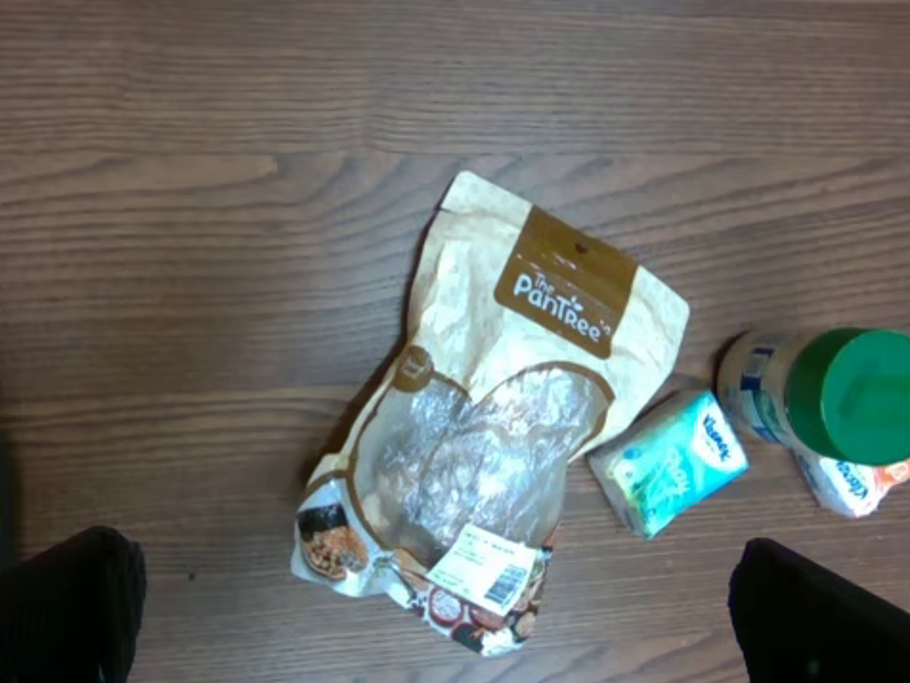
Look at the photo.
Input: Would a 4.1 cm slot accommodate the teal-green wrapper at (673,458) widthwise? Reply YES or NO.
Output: NO.
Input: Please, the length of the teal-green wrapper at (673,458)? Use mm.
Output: Around 76 mm long.
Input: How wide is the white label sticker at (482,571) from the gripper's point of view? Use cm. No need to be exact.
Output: I'd say 4 cm.
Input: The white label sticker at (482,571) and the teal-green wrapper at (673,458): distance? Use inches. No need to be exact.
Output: Roughly 5 in in a straight line.
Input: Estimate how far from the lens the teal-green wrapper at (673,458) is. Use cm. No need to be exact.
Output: Depth: 33 cm.
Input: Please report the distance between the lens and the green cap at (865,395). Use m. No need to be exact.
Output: About 0.29 m.
